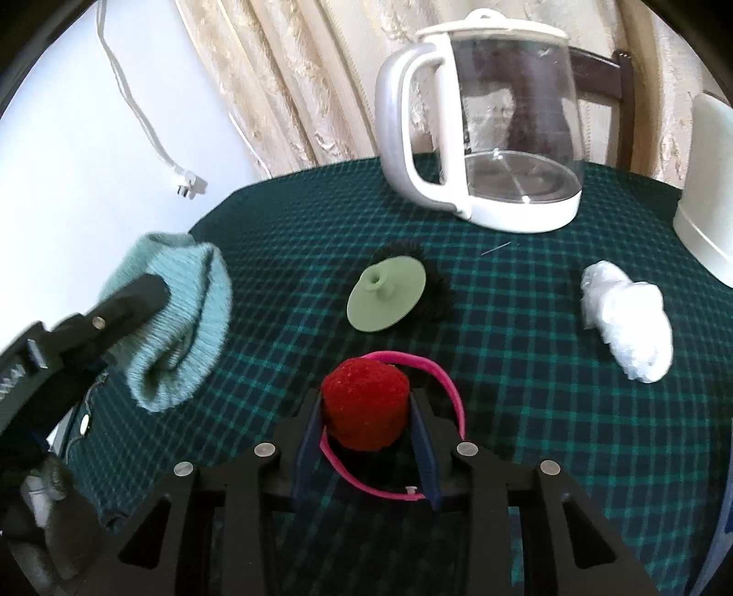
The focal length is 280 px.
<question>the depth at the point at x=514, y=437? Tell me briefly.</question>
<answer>Maybe 11.9cm.</answer>
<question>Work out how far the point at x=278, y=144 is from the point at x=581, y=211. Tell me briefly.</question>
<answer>63.4cm or so.</answer>
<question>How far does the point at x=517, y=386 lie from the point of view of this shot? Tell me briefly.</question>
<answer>13.5cm.</answer>
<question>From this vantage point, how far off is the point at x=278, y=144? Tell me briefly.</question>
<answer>It's about 55.2cm away.</answer>
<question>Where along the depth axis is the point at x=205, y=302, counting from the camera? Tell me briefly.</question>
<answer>11.2cm from the camera.</answer>
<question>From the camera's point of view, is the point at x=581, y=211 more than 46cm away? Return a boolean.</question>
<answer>false</answer>
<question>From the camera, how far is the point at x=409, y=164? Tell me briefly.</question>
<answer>Looks like 17.4cm.</answer>
